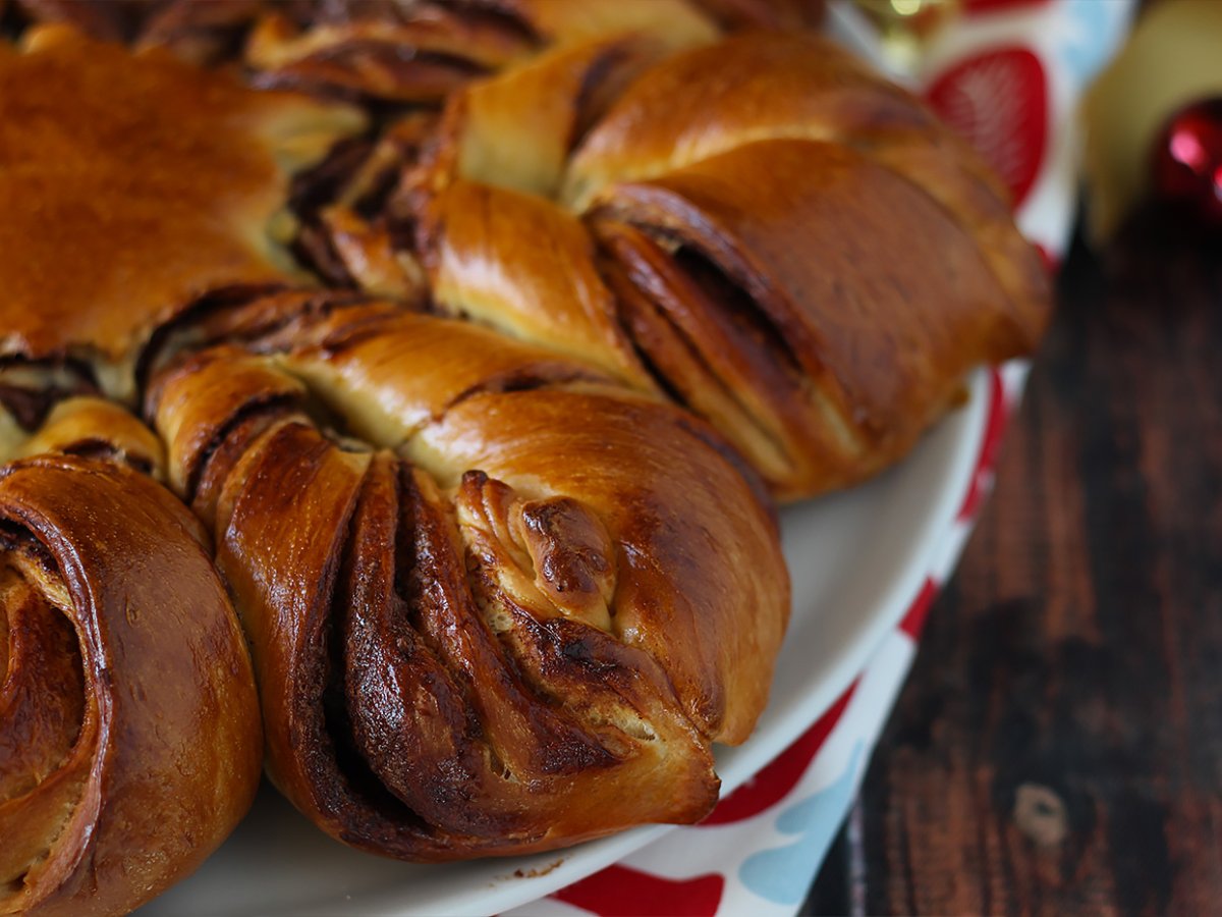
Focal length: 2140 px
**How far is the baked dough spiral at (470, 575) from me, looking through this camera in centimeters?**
27.5 cm

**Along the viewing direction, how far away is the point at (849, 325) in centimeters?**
31.1 cm

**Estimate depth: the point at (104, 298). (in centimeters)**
30.5 cm

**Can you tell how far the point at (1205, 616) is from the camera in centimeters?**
36.2 cm

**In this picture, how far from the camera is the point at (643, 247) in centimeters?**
30.9 cm

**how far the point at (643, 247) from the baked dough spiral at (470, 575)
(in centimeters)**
6.1 cm

